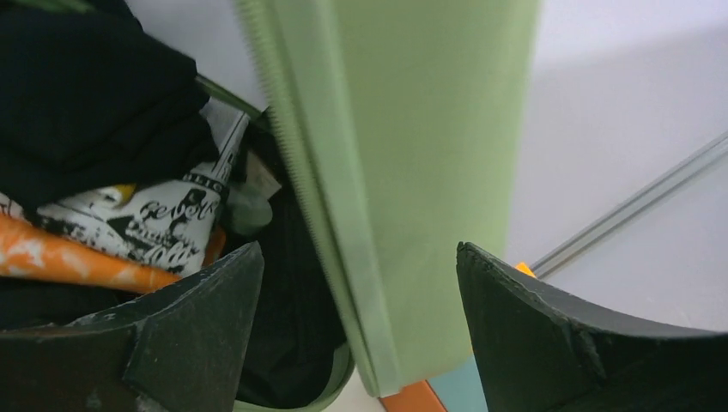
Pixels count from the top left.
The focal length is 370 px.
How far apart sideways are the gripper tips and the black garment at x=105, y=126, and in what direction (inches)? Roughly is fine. Left 8 inches
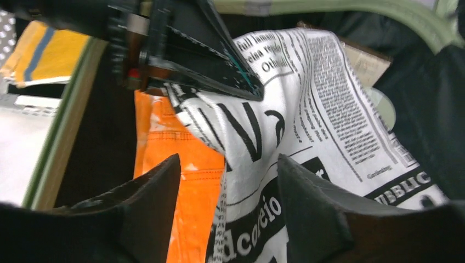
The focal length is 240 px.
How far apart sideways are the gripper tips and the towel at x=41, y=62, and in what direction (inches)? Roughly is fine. Left 10 inches
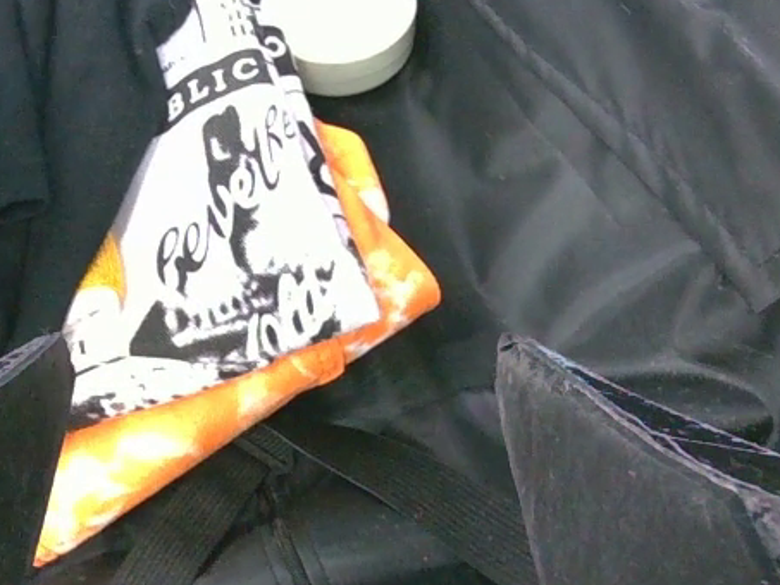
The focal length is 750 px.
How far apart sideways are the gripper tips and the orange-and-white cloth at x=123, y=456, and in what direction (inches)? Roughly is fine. Left 2 inches
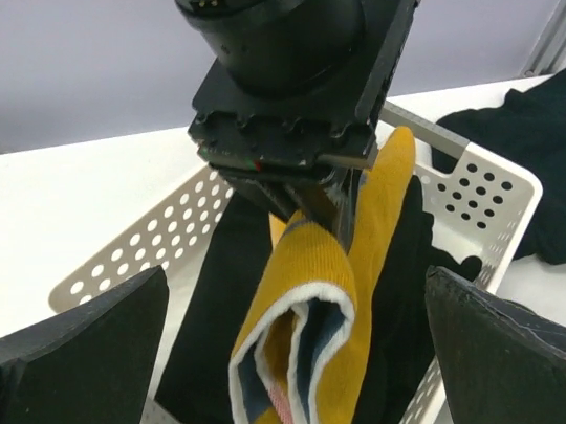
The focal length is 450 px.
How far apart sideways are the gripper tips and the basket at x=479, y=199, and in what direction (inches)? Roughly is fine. Right 6 inches
